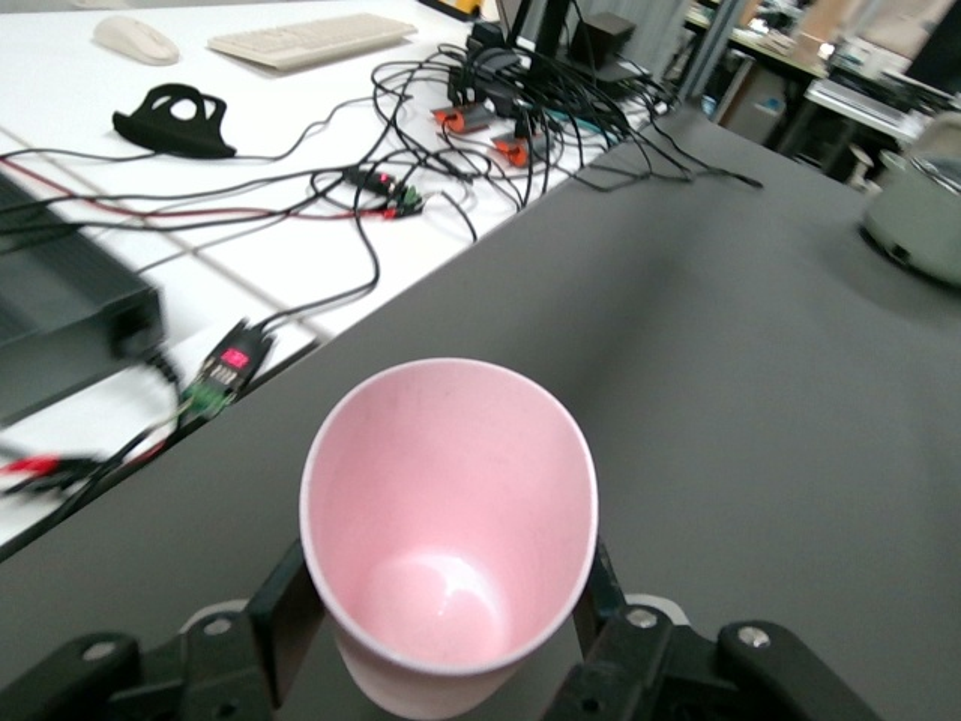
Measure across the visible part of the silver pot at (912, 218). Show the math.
Real size ≈ 17.8 cm
Edge pixels: (912, 159), (912, 266)
Size in the image = 266 - 159 = 107 px
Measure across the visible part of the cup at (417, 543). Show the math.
Real size ≈ 6.7 cm
Edge pixels: (313, 583), (593, 477)
Size in the image = √((593 - 313)² + (583 - 477)²) = 299 px
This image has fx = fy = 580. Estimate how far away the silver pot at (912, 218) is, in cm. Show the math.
Depth = focal length · real size / size in the image = 580 · 17.8 / 107 = 96.5 cm
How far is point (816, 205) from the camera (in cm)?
110.2
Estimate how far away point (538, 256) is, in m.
0.68
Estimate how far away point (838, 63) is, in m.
2.41
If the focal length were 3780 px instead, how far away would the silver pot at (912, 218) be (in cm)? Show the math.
Depth = focal length · real size / size in the image = 3780 · 17.8 / 107 = 628.8 cm
